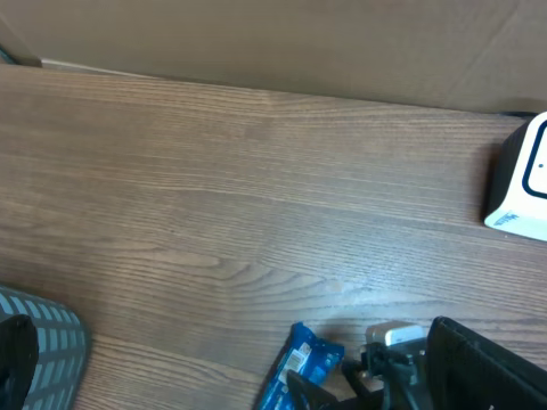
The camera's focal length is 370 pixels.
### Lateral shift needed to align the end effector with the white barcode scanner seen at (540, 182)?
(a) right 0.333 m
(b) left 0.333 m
(a) right 0.333 m

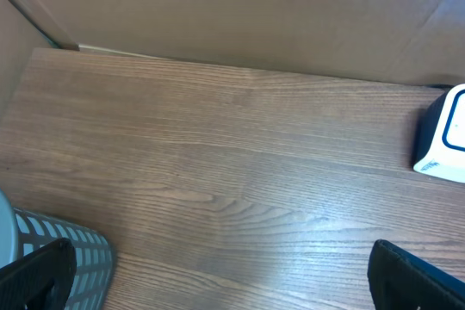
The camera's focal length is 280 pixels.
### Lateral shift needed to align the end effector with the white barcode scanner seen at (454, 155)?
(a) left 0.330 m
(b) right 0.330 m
(b) right 0.330 m

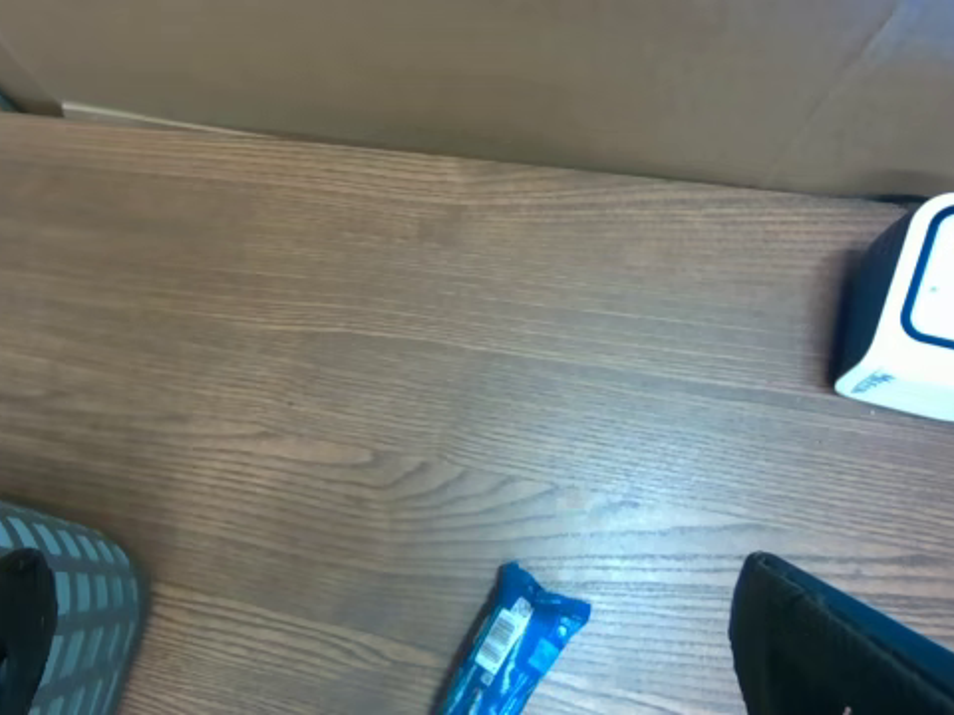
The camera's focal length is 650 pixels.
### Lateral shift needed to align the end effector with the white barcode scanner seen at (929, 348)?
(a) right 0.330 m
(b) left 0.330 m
(a) right 0.330 m

